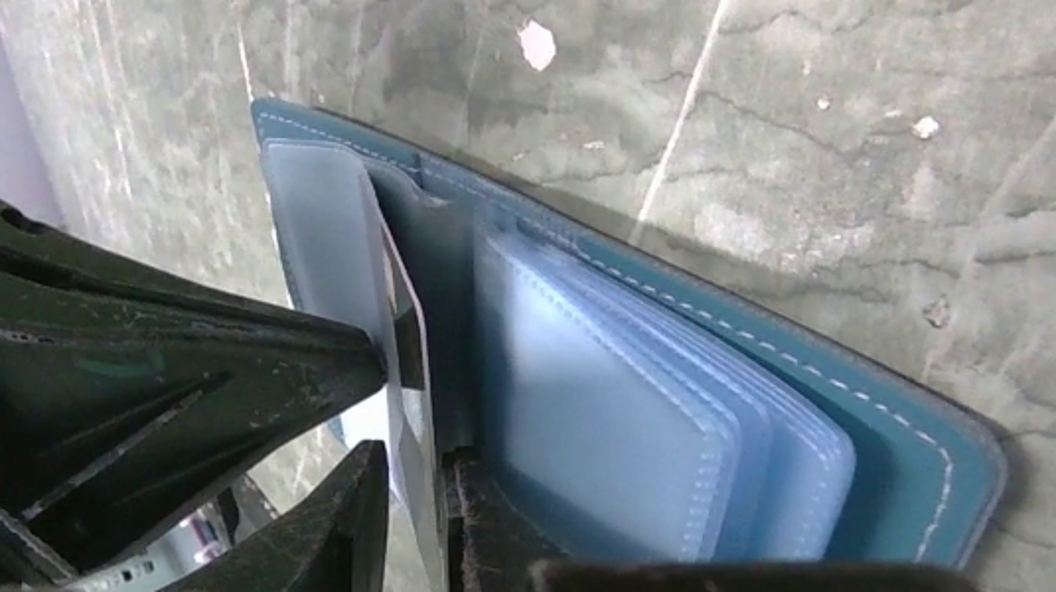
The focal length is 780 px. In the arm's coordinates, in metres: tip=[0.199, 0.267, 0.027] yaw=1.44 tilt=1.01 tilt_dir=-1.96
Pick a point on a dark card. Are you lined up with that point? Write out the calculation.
Dark card: at (409, 338)
Spot straight below the gripper: (429, 448)
Offset right in the image ≈ -0.008 m
Offset up in the image ≈ 0.021 m
Image right, in the arm's axes = (cos(yaw), sin(yaw)) = (cos(1.44), sin(1.44)) = (0.130, 0.991)
Image up, in the arm's axes = (-sin(yaw), cos(yaw)) = (-0.991, 0.130)
Move = offset right × image right + offset up × image up = -0.008 × (0.130, 0.991) + 0.021 × (-0.991, 0.130) = (-0.022, -0.005) m
Target = tip + move = (0.199, 0.267) + (-0.022, -0.005) = (0.177, 0.262) m
Length of the move = √((-0.022)² + (-0.005)²) = 0.023 m
Lined up (within 0.02 m)? 0.023 ≥ 0.02, so no
